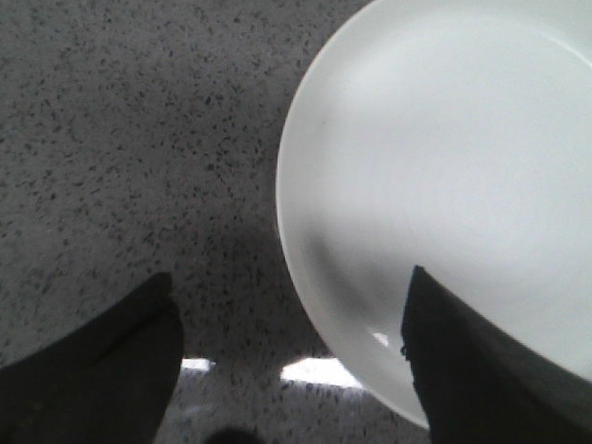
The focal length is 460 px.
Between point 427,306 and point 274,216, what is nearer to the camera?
point 427,306

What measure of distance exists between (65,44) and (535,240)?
218 millimetres

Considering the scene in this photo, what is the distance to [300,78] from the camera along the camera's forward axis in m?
0.20

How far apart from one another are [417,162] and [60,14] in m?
0.17

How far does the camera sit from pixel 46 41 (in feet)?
0.64

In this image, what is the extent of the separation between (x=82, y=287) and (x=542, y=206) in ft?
0.64

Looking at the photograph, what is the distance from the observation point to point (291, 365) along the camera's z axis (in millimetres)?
190

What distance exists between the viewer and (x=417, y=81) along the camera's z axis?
20.3 cm

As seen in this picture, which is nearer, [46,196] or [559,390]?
[559,390]

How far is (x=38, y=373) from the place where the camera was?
0.07 meters

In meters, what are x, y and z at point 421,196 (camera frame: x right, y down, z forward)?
(0.054, -0.011, 0.199)

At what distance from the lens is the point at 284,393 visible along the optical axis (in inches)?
7.43

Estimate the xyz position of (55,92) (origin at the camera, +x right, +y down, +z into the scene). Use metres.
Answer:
(-0.101, -0.054, 0.194)

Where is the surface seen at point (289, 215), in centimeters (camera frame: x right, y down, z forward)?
(-0.3, -0.2, 17.8)

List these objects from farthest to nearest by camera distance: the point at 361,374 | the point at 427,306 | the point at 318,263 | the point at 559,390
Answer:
the point at 318,263, the point at 361,374, the point at 427,306, the point at 559,390

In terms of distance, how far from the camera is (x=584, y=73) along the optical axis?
0.687 ft

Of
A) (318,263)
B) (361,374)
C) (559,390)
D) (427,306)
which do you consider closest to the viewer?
(559,390)

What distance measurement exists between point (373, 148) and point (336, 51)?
0.04 metres

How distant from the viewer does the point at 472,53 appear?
8.17 inches

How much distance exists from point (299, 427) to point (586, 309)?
0.427 ft

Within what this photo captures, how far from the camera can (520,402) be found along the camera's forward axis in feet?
0.23

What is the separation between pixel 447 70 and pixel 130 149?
0.467 feet

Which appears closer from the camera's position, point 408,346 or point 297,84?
point 408,346
